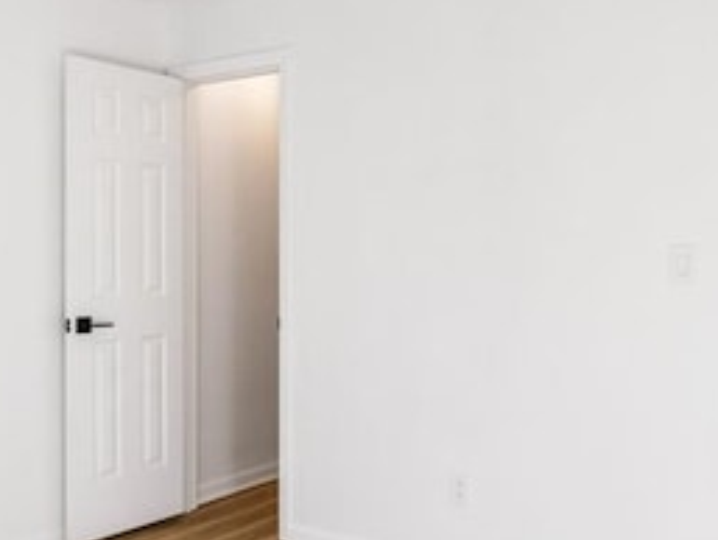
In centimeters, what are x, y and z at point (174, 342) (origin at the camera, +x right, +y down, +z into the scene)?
(-88, 35, 424)

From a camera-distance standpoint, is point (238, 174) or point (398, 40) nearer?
point (398, 40)

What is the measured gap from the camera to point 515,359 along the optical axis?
333 cm

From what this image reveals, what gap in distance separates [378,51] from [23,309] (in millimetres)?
1791

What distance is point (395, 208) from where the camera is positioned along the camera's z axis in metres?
3.62

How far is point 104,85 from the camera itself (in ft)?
12.8

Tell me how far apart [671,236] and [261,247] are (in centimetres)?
263

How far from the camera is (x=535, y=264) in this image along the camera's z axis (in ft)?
10.7

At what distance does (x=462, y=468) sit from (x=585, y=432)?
526 mm

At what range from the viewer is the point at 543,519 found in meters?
3.25

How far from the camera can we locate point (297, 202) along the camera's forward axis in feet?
12.8

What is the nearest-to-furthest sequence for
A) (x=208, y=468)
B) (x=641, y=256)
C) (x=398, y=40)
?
(x=641, y=256) → (x=398, y=40) → (x=208, y=468)

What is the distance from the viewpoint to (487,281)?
11.1ft

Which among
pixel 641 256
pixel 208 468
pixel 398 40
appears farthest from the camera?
pixel 208 468

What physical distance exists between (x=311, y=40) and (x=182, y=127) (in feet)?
2.71

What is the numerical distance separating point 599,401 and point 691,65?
1162 mm

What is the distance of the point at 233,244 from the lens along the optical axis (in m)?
4.86

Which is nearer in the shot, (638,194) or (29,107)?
(638,194)

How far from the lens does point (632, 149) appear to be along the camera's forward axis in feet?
10.0

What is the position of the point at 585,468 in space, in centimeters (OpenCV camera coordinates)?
(80, 70, 317)

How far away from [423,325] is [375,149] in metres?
0.74

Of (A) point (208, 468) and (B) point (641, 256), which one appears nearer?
(B) point (641, 256)

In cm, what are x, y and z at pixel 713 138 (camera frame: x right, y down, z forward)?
(114, -42, 291)
